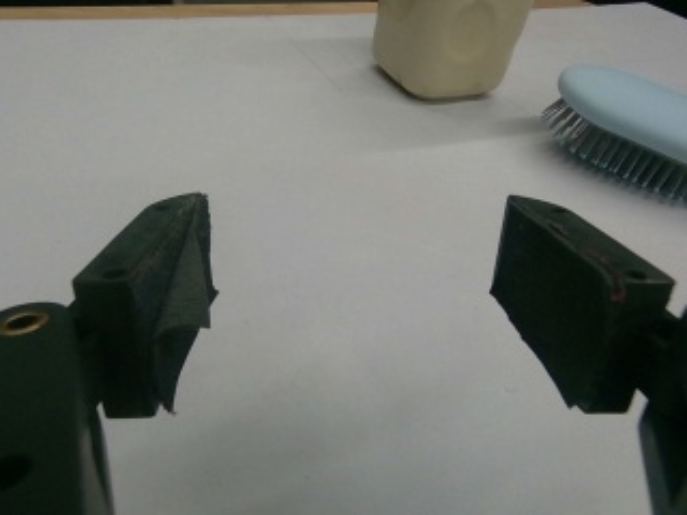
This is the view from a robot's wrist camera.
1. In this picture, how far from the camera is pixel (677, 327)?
0.073 meters
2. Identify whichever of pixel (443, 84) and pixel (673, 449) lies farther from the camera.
Pixel (443, 84)
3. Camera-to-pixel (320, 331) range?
0.172 meters
